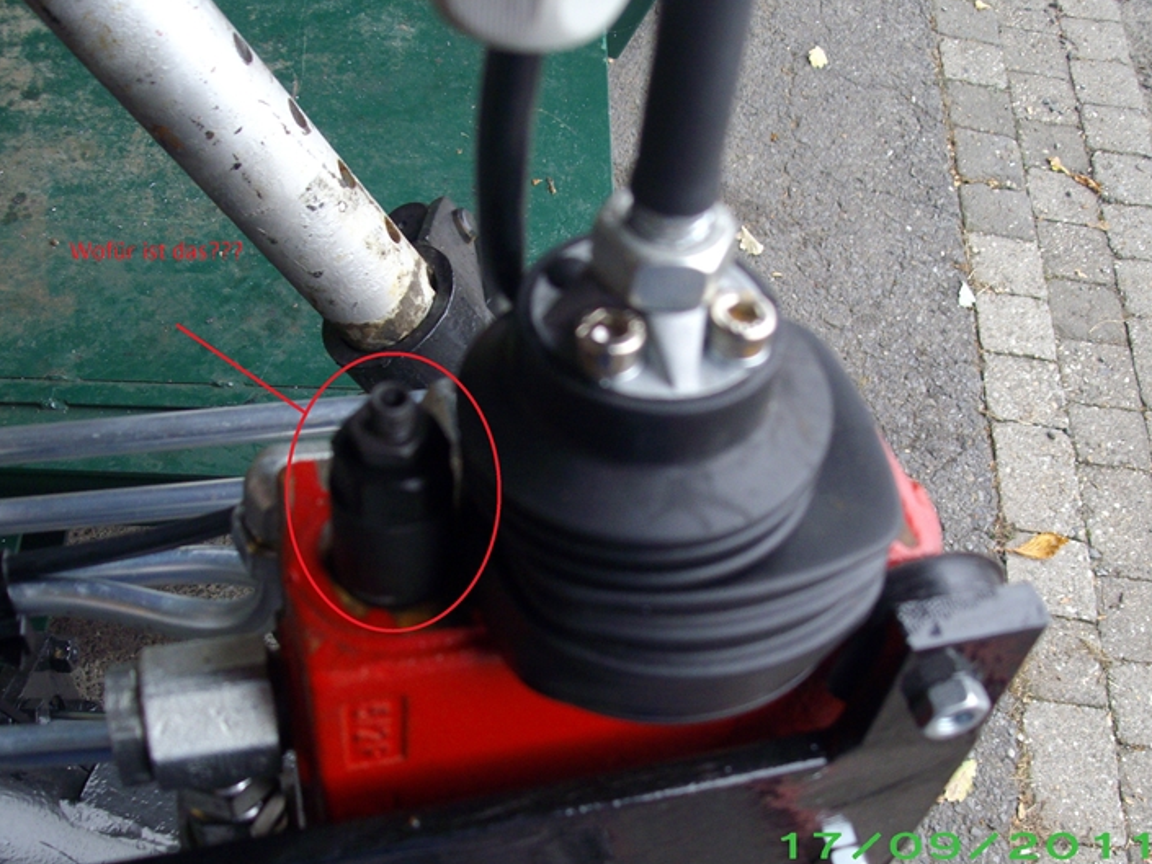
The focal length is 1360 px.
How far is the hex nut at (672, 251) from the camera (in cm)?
24.4
